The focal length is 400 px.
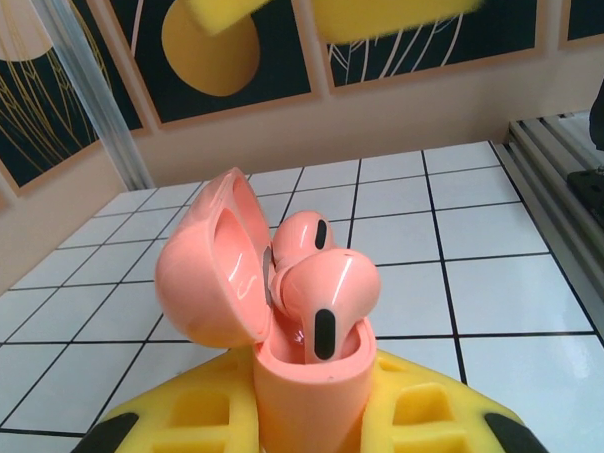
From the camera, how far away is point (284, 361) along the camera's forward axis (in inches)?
2.77

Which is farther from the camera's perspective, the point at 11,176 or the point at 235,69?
the point at 235,69

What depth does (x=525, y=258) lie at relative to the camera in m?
0.380

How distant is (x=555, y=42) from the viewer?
586mm

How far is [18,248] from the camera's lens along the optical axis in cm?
59.0

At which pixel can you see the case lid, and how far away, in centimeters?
[209, 275], 5.5 centimeters

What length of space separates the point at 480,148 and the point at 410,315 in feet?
1.189

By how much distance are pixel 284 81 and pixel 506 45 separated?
13.95 inches

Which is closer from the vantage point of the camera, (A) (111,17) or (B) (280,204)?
(B) (280,204)

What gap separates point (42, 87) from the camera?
663mm

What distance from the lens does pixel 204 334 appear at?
2.41 inches

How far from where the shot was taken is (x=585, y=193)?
1.417 ft

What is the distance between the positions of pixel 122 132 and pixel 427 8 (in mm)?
824

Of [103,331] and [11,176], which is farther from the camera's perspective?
[11,176]

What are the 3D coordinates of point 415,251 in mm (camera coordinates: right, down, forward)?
(123, 27, 429)

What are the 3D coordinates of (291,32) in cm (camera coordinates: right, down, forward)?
(-1.7, -32.0, 64.9)

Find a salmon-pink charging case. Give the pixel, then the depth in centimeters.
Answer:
(310, 405), 6.1 centimeters

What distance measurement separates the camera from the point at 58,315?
482 millimetres
